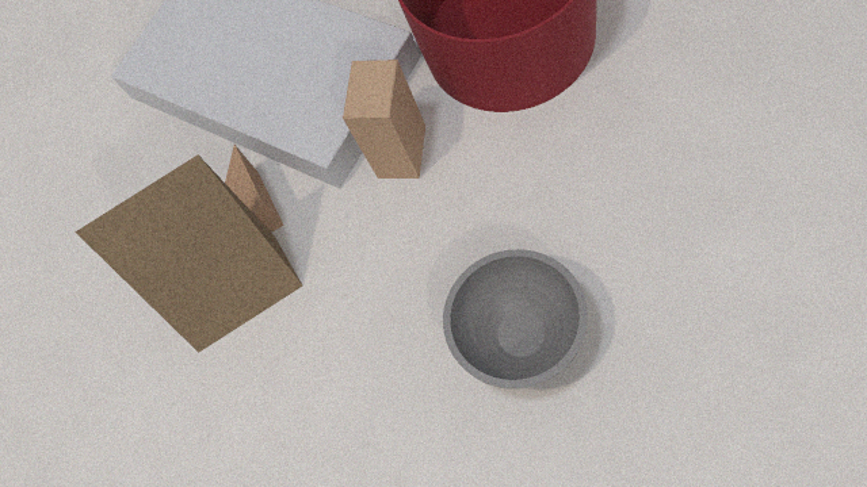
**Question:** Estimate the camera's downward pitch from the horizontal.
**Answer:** roughly 64°

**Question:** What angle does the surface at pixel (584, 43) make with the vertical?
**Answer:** roughly 3°

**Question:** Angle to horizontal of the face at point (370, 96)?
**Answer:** roughly 0°

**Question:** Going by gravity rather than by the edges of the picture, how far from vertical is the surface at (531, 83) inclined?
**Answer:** roughly 3°

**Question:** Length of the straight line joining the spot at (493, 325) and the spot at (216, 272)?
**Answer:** roughly 185 mm

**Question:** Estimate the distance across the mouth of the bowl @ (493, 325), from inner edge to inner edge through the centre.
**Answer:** roughly 79 mm

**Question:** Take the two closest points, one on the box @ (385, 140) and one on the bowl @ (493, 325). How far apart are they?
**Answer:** roughly 94 mm

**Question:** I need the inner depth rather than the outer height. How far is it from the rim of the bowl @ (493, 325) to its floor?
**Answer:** roughly 36 mm

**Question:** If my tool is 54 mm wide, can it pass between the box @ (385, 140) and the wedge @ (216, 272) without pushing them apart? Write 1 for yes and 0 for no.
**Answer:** 1

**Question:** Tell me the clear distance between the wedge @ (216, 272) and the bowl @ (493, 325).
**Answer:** roughly 119 mm

